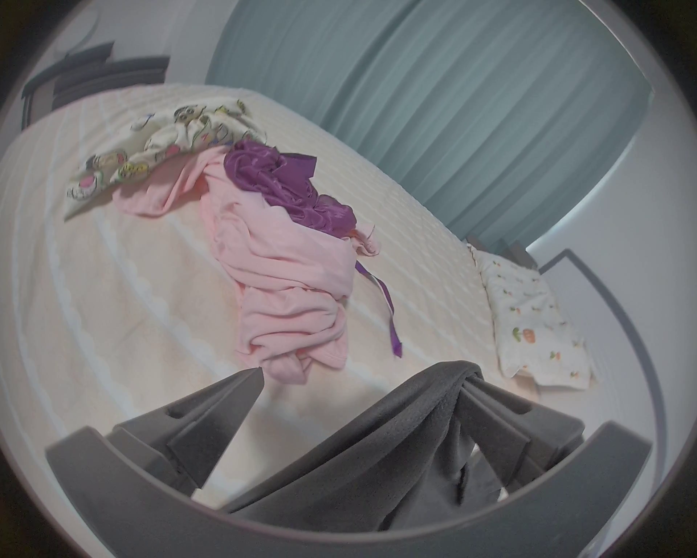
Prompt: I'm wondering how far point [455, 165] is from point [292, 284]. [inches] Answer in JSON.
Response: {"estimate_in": 50.3}

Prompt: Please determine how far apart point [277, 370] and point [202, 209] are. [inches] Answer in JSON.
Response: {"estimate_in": 8.6}

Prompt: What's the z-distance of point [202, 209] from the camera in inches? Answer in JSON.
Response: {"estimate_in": 7.8}

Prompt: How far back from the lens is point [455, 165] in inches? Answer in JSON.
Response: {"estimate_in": 37.3}

